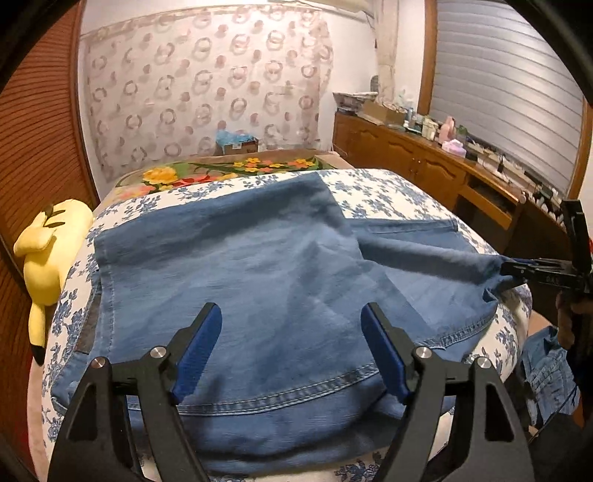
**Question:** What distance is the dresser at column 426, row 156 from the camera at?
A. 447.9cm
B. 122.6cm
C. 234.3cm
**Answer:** B.

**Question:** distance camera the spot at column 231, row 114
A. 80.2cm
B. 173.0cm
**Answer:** B.

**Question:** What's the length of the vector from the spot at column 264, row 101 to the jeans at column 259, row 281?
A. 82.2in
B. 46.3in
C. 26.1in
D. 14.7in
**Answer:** A.

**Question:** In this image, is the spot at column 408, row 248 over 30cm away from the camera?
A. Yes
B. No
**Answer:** B.

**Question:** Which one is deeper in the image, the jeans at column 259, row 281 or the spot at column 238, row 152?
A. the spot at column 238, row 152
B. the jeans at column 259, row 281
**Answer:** A.

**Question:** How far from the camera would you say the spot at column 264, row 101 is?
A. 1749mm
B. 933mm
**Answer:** A.

